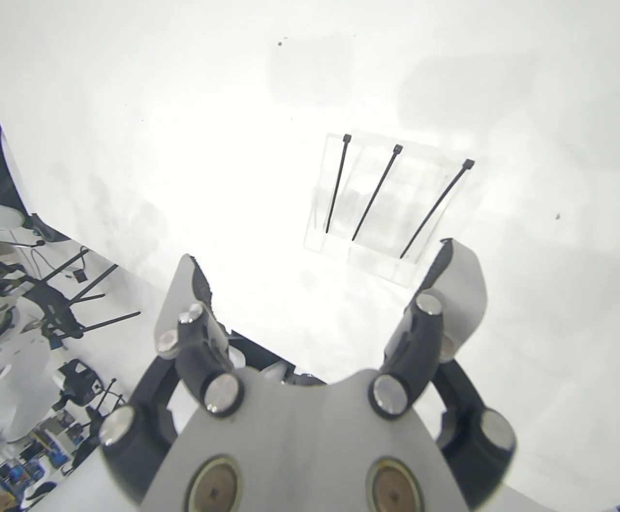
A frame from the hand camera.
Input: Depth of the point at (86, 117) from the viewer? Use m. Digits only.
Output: 0.296
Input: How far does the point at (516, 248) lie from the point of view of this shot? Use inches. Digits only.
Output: 6.6
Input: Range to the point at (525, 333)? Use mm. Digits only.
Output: 189
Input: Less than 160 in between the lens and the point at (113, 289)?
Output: Yes.
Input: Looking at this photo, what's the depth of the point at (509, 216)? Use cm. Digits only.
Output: 16.3
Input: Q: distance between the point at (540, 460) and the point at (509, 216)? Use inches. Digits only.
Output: 11.0
